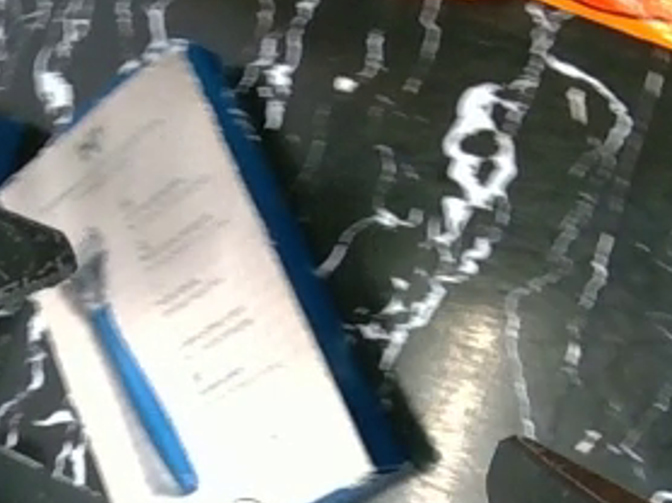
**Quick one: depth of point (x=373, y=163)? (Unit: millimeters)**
It's about 372 mm away.

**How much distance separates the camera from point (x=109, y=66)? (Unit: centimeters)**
That's 44.0 cm.

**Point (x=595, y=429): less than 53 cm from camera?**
yes

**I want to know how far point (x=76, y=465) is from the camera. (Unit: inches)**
About 16.4 in.

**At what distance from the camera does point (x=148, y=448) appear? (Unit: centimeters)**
Depth: 35.8 cm.

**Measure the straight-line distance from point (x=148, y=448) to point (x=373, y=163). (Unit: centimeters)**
Looks like 14.0 cm.

